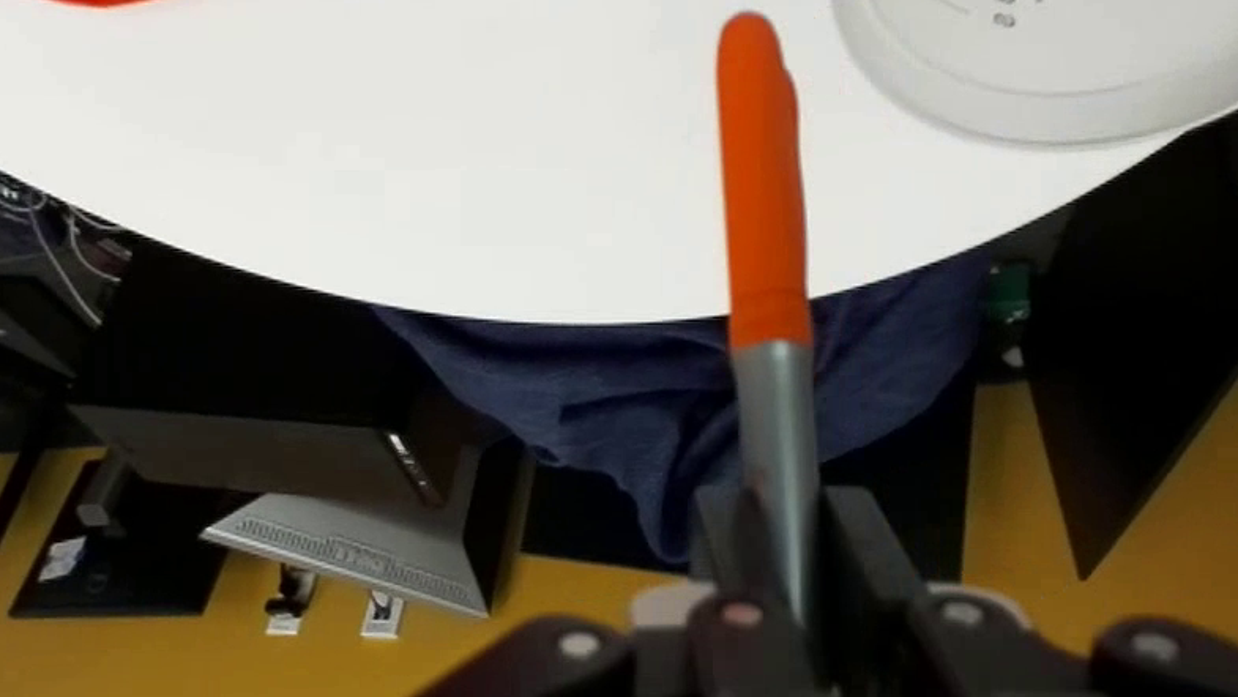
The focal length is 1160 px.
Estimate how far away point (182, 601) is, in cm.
199.8
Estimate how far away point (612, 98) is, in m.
0.40
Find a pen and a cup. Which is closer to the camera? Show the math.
Pen: at (764, 182), depth ≈ 16.5 cm
Cup: at (1131, 10), depth ≈ 23.3 cm
Depths: 16.5 < 23.3
Closer: pen
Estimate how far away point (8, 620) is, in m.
2.31
